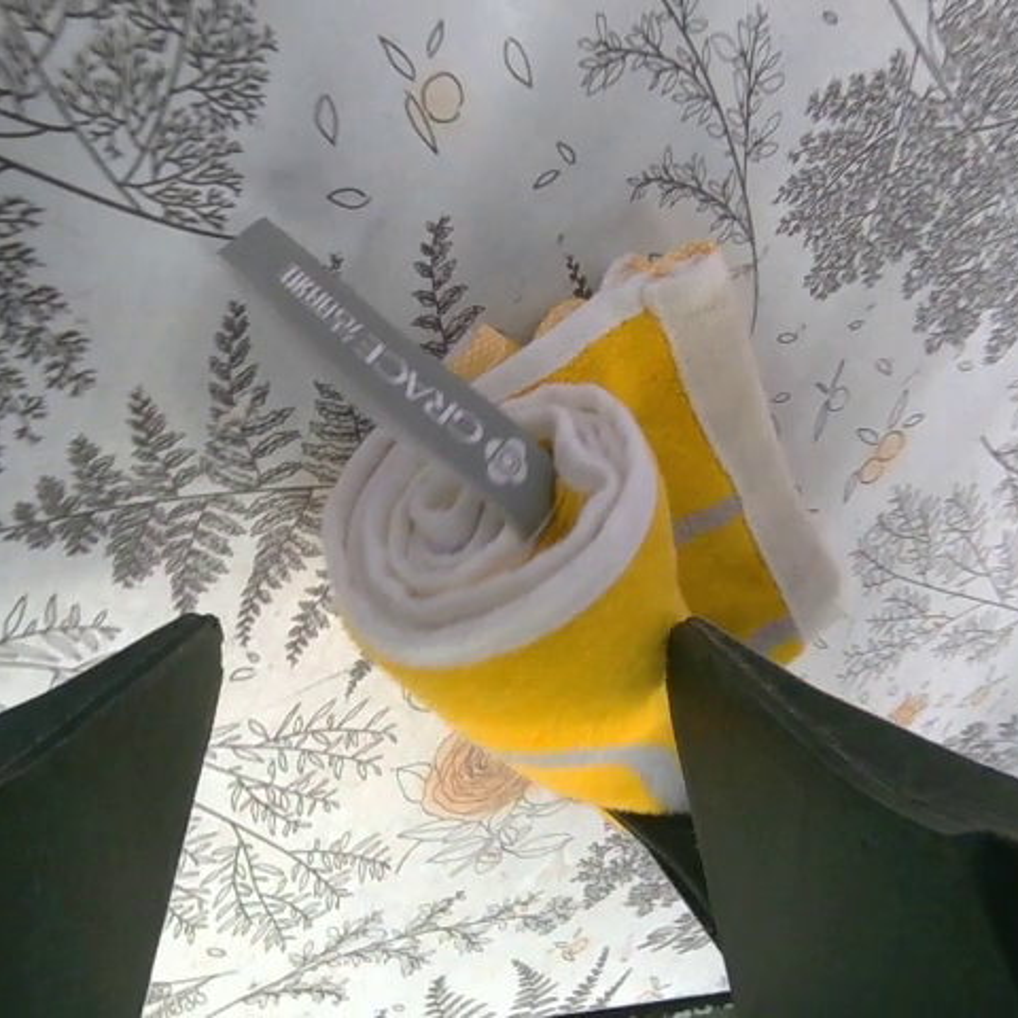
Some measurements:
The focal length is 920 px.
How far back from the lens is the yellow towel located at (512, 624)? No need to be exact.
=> 13 cm
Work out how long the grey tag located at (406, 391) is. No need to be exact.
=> 6 cm
